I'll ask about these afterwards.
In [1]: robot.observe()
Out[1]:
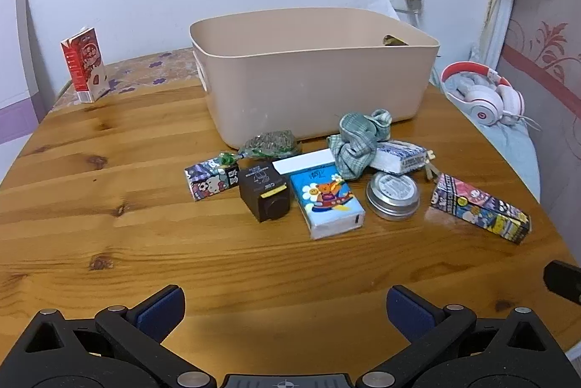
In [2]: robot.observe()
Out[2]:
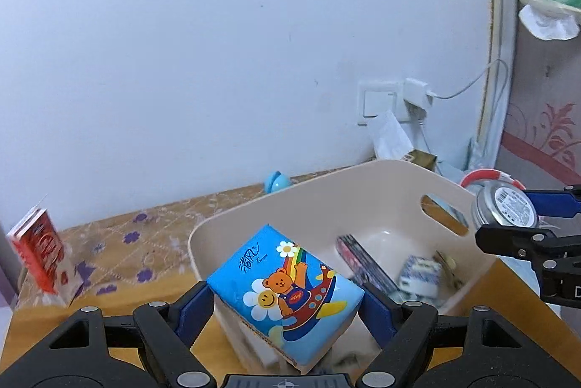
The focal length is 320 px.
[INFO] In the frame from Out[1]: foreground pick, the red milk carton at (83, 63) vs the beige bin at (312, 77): the beige bin
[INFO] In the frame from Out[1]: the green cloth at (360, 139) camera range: 27.1 cm
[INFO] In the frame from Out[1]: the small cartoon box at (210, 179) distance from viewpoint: 28.6 cm
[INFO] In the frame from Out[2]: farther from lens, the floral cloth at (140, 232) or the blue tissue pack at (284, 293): the floral cloth
